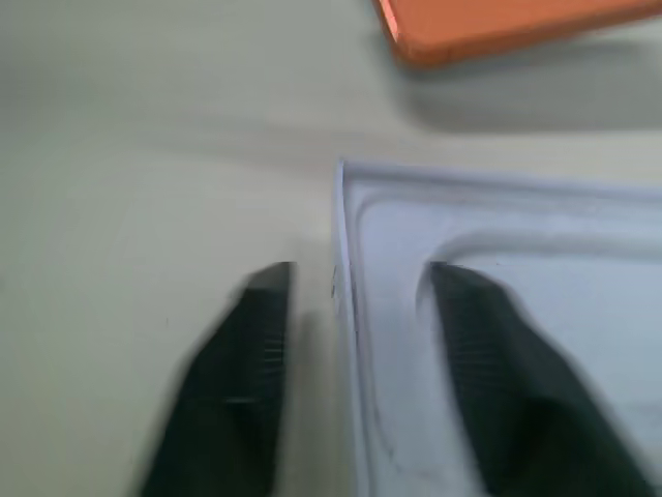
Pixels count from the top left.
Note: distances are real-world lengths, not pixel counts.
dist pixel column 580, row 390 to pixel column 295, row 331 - 5.6cm
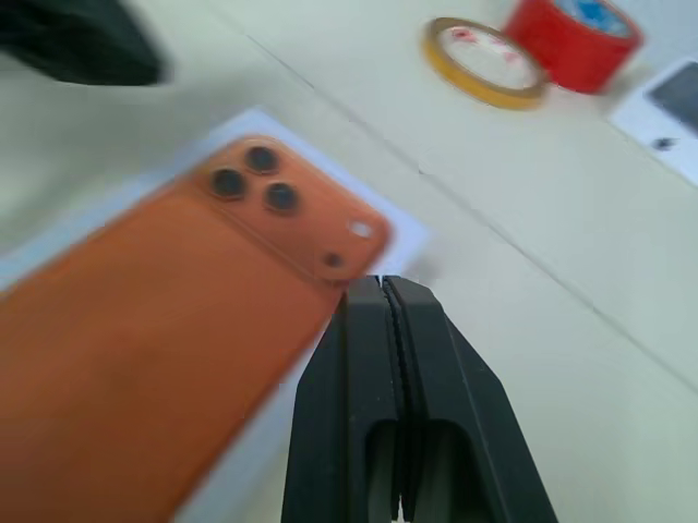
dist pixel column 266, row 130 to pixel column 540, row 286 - 16.6cm
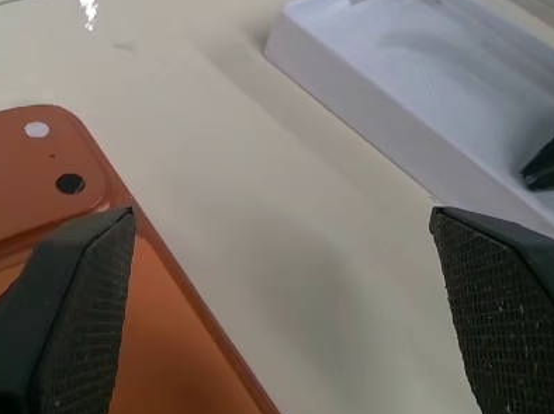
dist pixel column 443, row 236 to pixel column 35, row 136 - 10.0cm
